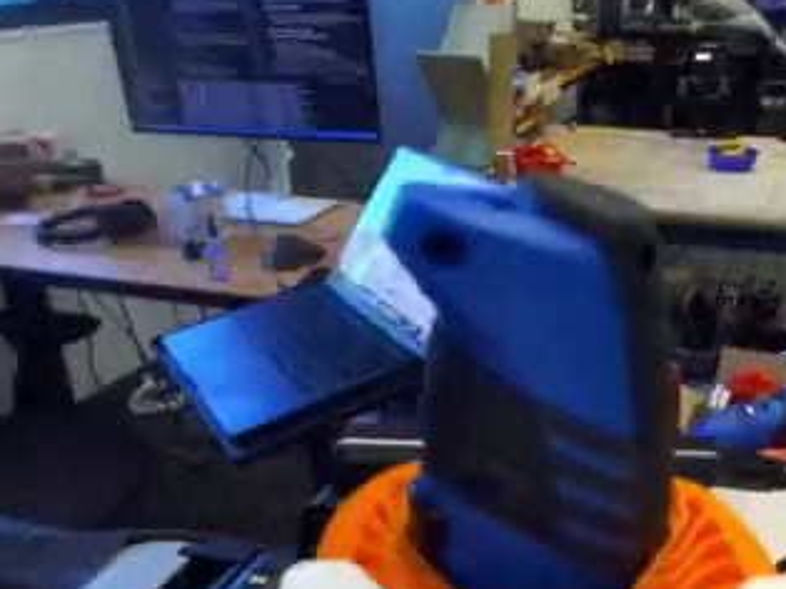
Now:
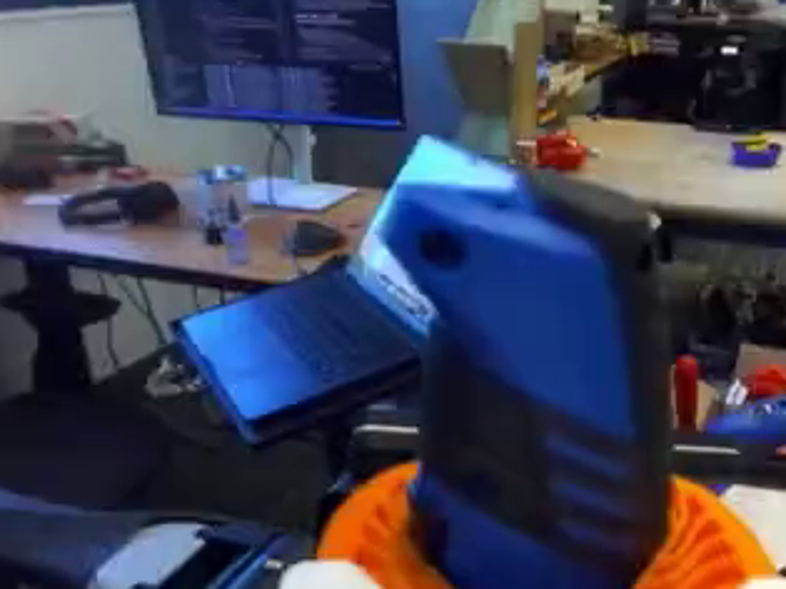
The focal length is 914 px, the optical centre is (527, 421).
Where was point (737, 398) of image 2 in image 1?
[719, 401]
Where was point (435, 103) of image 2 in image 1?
[411, 115]
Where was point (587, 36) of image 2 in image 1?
[562, 45]
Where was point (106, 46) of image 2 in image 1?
[78, 64]
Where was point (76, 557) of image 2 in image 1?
[59, 578]
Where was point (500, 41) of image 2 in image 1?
[475, 52]
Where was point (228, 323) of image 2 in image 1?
[209, 338]
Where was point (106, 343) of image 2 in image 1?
[87, 362]
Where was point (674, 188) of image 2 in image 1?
[653, 193]
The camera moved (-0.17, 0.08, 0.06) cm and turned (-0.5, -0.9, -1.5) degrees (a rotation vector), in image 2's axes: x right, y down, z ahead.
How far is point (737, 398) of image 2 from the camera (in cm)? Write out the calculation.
Same point in image 1: (719, 401)
Lens distortion: small
Without the rotation = (719, 401) rotated by (0.5, 0.9, 1.5) degrees = (735, 398)
Disparity in x = 735 − 737 = -2 px, too small to triangulate
Depth ≈ 111.9 cm
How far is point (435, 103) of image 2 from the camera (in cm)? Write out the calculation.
Same point in image 1: (411, 115)
Lens distortion: small
Without the rotation = (411, 115) rotated by (0.5, 0.9, 1.5) degrees = (433, 104)
Disparity in x = 433 − 435 = -2 px, too small to triangulate
Depth ≈ 255.0 cm
